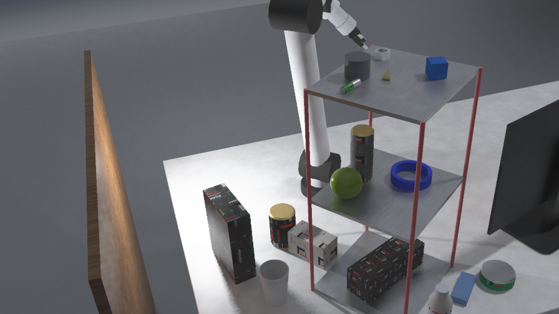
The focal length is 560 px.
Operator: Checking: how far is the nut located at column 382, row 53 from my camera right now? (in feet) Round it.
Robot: 4ft.
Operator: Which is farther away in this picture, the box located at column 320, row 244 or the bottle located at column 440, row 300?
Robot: The box.
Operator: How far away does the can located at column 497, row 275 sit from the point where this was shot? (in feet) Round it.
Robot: 5ft.
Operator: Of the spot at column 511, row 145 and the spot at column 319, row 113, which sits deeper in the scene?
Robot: The spot at column 319, row 113.
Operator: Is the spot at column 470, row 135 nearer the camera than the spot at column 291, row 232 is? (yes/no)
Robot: Yes.
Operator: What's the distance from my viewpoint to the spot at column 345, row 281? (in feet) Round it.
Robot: 5ft.
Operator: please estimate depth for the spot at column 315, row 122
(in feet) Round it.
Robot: 5ft.
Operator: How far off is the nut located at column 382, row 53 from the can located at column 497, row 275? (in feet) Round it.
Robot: 2ft.
